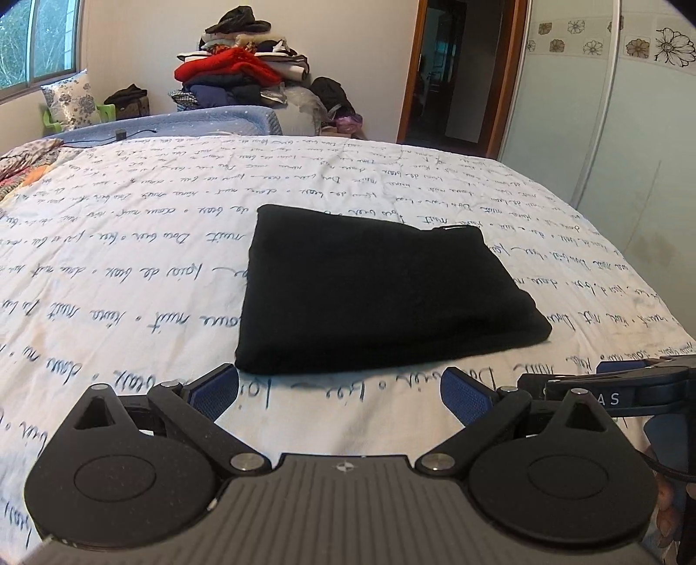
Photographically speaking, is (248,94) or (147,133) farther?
(248,94)

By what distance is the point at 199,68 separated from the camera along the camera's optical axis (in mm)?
1588

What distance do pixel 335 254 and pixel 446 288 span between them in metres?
0.11

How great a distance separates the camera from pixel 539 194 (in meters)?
0.63

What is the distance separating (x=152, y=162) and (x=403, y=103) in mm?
2369

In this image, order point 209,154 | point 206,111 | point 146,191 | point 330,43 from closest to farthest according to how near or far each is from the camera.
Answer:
point 146,191, point 209,154, point 206,111, point 330,43

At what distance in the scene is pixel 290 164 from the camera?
57.2 centimetres

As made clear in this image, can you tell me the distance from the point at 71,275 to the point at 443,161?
0.76 metres

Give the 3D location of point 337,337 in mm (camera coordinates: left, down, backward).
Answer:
(5, 32, -217)

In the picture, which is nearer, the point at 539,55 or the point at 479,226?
the point at 479,226

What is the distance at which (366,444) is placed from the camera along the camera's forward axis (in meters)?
0.18

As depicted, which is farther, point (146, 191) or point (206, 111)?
point (206, 111)

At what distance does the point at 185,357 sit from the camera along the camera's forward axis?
0.21m

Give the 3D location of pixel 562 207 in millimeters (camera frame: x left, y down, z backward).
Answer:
(-491, -188, -590)

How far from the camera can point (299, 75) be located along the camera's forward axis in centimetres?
190.8

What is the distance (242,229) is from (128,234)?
0.15 meters

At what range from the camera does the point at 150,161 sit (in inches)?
22.36

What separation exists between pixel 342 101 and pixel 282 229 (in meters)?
2.29

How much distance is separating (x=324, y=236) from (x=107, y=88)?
313.9 centimetres

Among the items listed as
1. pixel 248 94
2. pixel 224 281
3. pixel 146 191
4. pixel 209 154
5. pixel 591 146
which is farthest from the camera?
pixel 248 94

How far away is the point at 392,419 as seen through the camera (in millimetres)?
198

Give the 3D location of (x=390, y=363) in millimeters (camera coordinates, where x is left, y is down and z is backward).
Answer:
(-33, 53, -228)

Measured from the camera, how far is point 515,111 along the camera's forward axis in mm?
1309
